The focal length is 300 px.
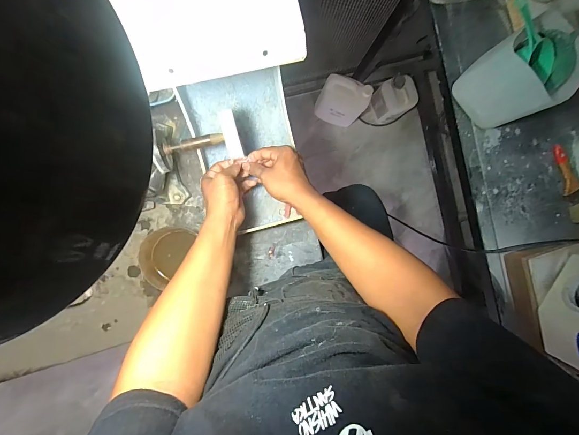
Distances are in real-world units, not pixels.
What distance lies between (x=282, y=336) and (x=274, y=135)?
1.434 ft

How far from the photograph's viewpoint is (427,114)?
3.963 feet

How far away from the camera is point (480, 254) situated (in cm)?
71.7

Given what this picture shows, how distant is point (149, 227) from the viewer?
2.089 feet

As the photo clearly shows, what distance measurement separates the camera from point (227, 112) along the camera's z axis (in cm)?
49.5

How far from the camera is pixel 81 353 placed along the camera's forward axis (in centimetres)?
61.8

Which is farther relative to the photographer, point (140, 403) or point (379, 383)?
point (140, 403)

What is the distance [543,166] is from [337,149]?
2.601 feet

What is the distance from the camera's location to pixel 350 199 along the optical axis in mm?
819

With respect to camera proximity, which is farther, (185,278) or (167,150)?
(167,150)

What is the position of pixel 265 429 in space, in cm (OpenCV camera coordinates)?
(-2.0, 17.6, 24.8)

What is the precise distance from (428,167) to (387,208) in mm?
259

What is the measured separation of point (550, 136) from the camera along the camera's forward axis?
0.705 m

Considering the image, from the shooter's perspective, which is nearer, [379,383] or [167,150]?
[379,383]

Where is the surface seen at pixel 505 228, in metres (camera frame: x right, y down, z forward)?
(0.527, 0.027, 0.704)

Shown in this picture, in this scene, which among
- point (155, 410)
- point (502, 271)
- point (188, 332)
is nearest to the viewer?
point (155, 410)

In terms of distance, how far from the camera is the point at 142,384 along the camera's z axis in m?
0.328

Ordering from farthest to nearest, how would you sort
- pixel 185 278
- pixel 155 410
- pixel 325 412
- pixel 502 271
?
pixel 502 271
pixel 185 278
pixel 155 410
pixel 325 412

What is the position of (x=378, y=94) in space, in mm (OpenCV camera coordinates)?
(371, -511, 1244)

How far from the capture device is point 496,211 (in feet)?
2.323

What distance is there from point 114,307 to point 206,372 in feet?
1.176

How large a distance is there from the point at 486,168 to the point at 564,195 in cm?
22.4

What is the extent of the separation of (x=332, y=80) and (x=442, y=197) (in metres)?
0.646
